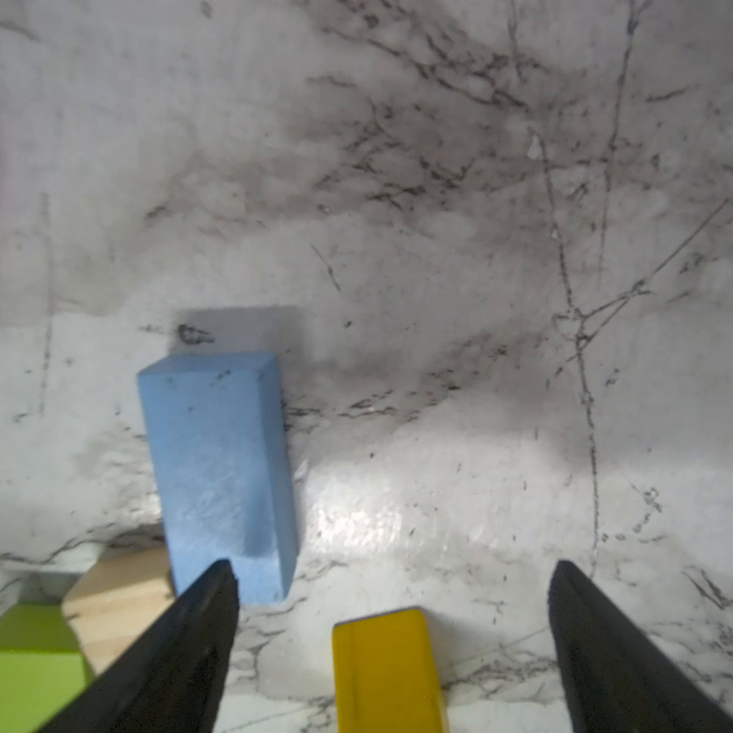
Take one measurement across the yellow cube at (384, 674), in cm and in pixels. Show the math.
Actual span ≈ 3.0 cm
Endpoints: (335, 680), (436, 669)
Span in the image = √((436 − 335)² + (680 − 669)²) = 102 px
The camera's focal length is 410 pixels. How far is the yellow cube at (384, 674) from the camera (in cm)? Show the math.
Distance from the camera = focal length × actual span ÷ span in the image = 410 × 3.0 ÷ 102 = 12.1 cm
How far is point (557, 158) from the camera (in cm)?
9.7
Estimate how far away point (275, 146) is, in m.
0.095
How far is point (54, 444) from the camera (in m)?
0.112
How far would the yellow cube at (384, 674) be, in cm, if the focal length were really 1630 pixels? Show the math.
Distance from the camera = focal length × actual span ÷ span in the image = 1630 × 3.0 ÷ 102 = 47.9 cm
